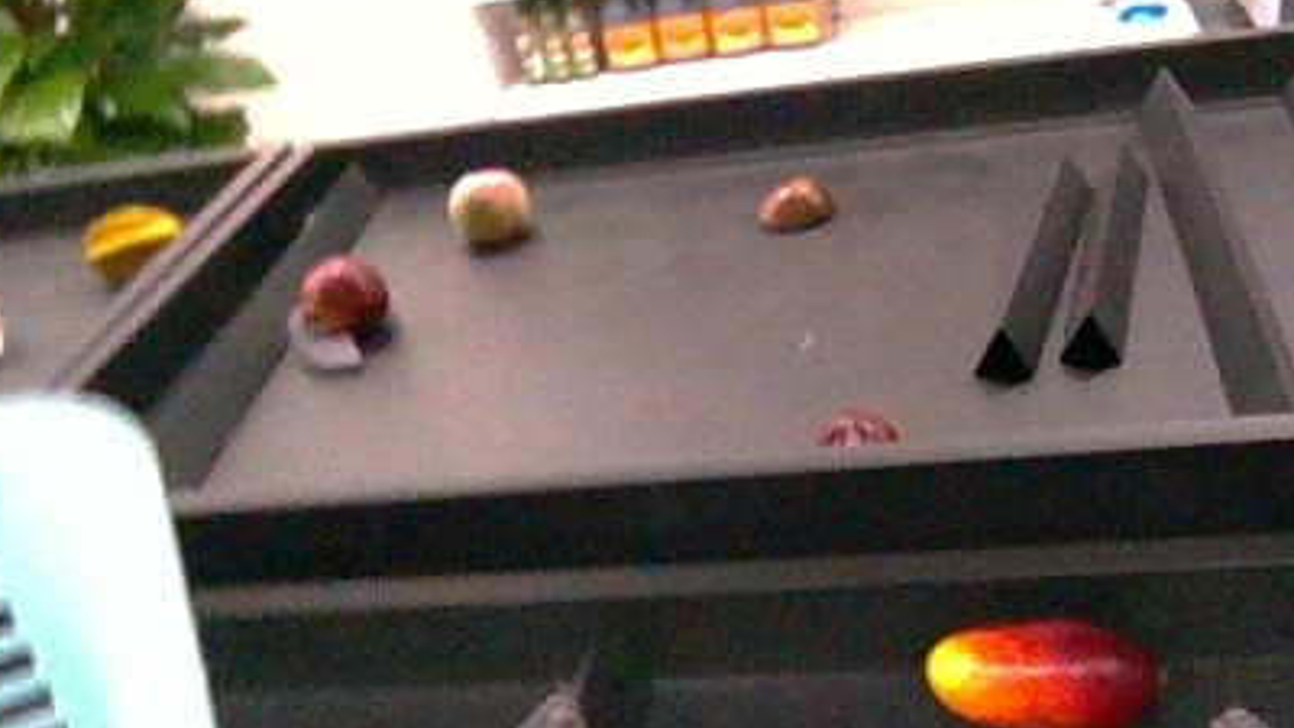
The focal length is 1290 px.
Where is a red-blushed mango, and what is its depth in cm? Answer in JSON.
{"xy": [1040, 677], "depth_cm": 68.5}
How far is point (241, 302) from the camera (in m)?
1.33
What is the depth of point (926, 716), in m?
0.73
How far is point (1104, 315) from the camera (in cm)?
102.9
